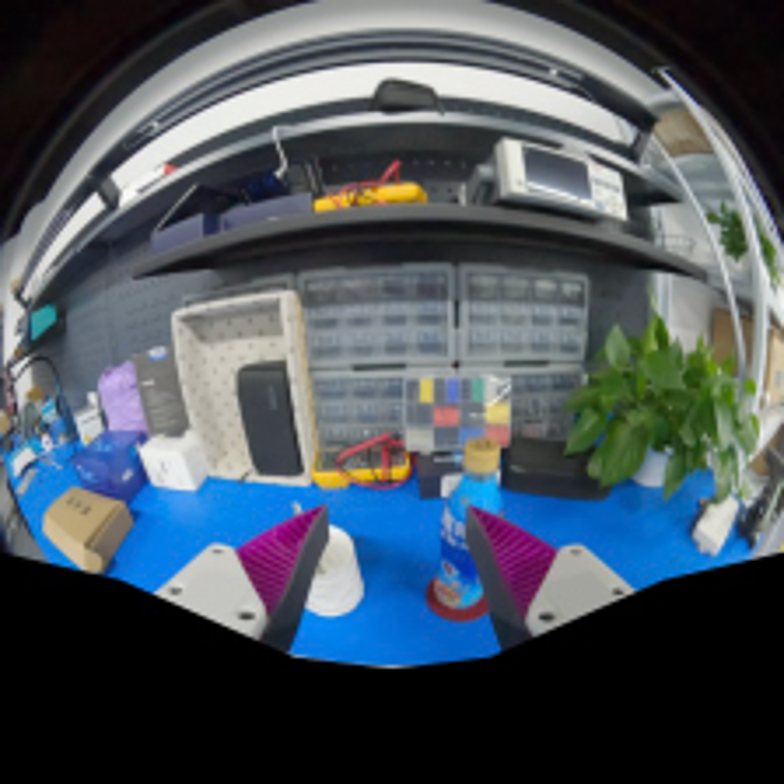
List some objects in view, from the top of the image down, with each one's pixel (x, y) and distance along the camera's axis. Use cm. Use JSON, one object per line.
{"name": "clear plastic drawer cabinet", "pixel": [505, 313], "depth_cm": 52.1}
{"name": "clear plastic drawer cabinet", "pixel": [404, 316], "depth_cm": 53.1}
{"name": "black rectangular case", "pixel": [264, 390], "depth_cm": 47.8}
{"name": "clear plastic drawer cabinet", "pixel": [351, 407], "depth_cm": 58.9}
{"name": "white box", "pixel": [173, 463], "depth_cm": 47.7}
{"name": "black rectangular case", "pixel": [537, 467], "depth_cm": 44.9}
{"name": "blue bottle", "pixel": [456, 593], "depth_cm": 26.7}
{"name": "red round coaster", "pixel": [442, 610], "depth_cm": 28.1}

